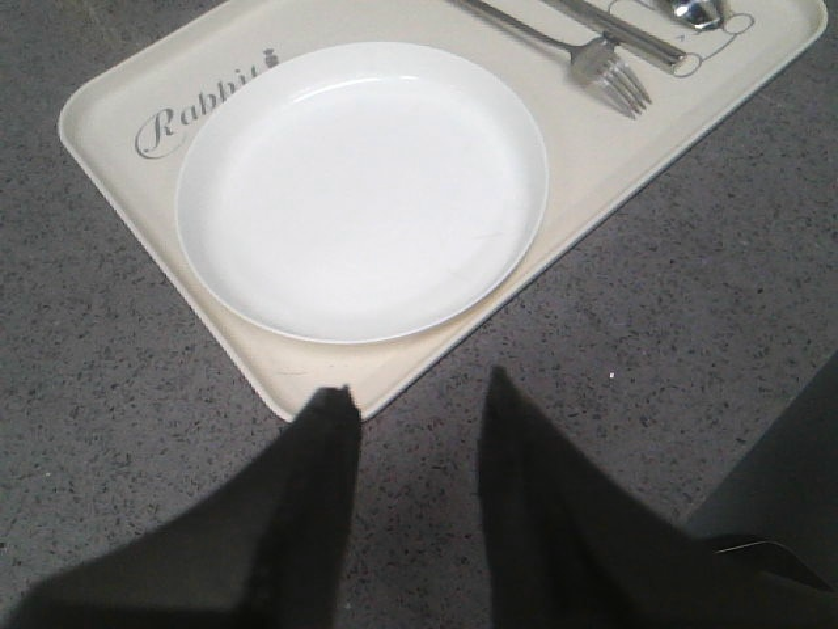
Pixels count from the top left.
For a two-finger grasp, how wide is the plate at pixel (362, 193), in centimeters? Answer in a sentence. The width across the plate at pixel (362, 193) works out to 18.3 centimeters.
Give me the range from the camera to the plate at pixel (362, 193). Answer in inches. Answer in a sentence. Measured from the camera, the plate at pixel (362, 193) is 13.2 inches away.
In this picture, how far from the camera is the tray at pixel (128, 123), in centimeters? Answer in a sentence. Seen from the camera, the tray at pixel (128, 123) lies at a depth of 37.6 centimeters.
